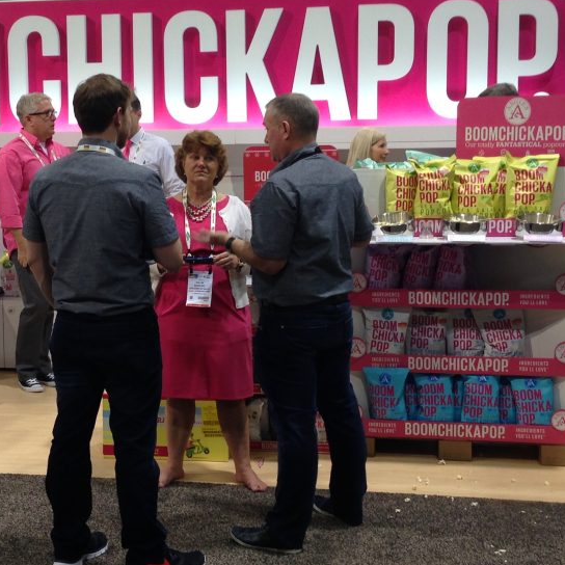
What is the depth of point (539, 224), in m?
4.145
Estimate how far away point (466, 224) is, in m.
4.188
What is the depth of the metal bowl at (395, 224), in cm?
425.0
